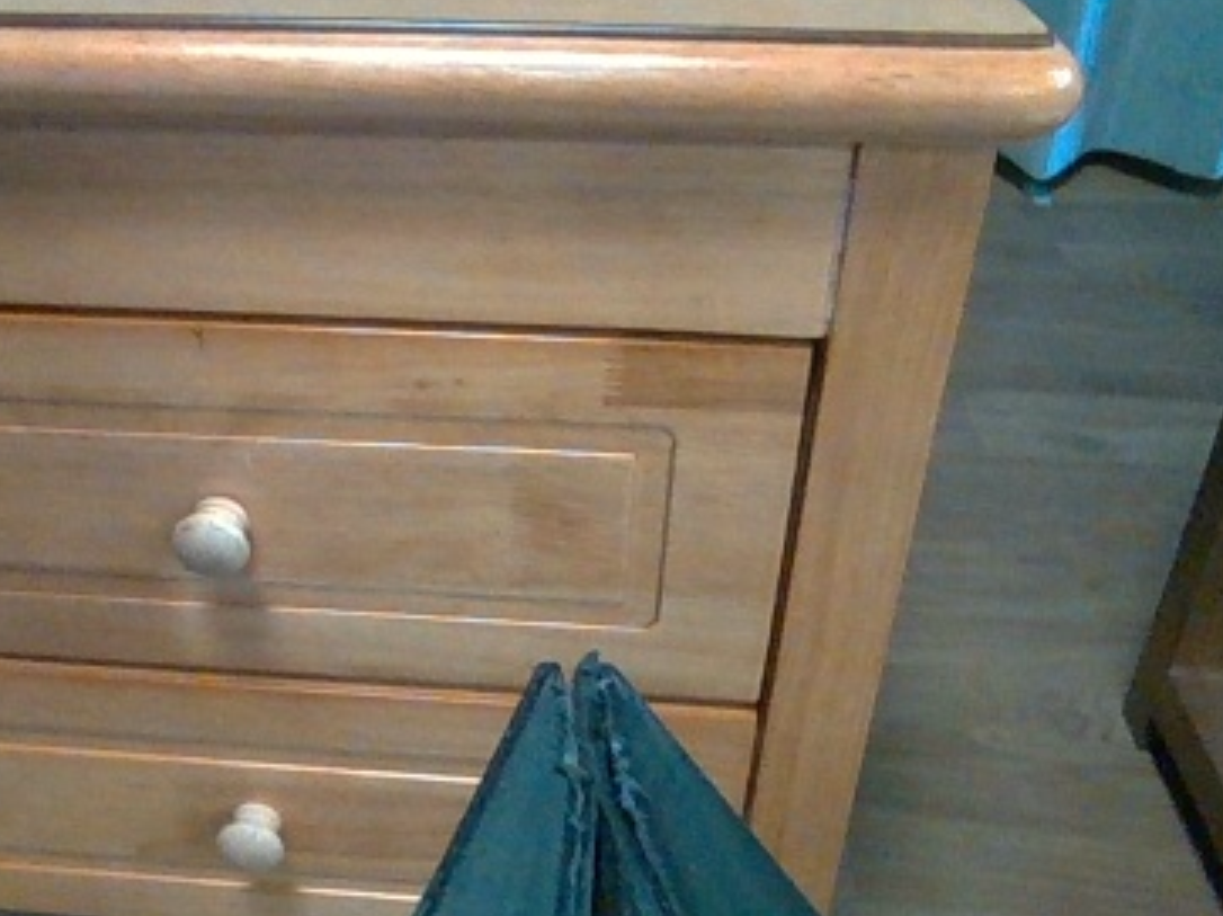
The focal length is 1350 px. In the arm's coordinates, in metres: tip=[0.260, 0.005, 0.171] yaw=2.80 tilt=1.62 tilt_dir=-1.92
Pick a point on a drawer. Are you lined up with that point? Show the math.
Drawer: at (474, 505)
Going straight down, the gripper lands: below the image
Gap right in the image ≈ 0.002 m
Gap up in the image ≈ 0.290 m
Image right, in the arm's axes = (cos(yaw), sin(yaw)) = (cos(2.80), sin(2.80)) = (-0.942, 0.335)
Image up, in the arm's axes = (-sin(yaw), cos(yaw)) = (-0.335, -0.942)
Move = gap right · image right + gap up · image up = 0.002 · (-0.942, 0.335) + 0.290 · (-0.335, -0.942) = (-0.099, -0.273) m
Goal = tip + move = (0.260, 0.005) + (-0.099, -0.273) = (0.161, -0.268) m
Length of the move = √((-0.099)² + (-0.273)²) = 0.290 m
Lined up (within 0.02 m)? 0.290 ≥ 0.02, so no
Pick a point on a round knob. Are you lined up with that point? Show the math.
Round knob: at (211, 539)
Going straight down, the gripper lands: below the image
Gap right in the image ≈ -0.083 m
Gap up in the image ≈ 0.281 m
Image right, in the arm's axes = (cos(yaw), sin(yaw)) = (cos(2.80), sin(2.80)) = (-0.942, 0.335)
Image up, in the arm's axes = (-sin(yaw), cos(yaw)) = (-0.335, -0.942)
Move = gap right · image right + gap up · image up = -0.083 · (-0.942, 0.335) + 0.281 · (-0.335, -0.942) = (-0.016, -0.293) m
Goal = tip + move = (0.260, 0.005) + (-0.016, -0.293) = (0.244, -0.288) m
Length of the move = √((-0.016)² + (-0.293)²) = 0.293 m
Lined up (within 0.02 m)? 0.293 ≥ 0.02, so no
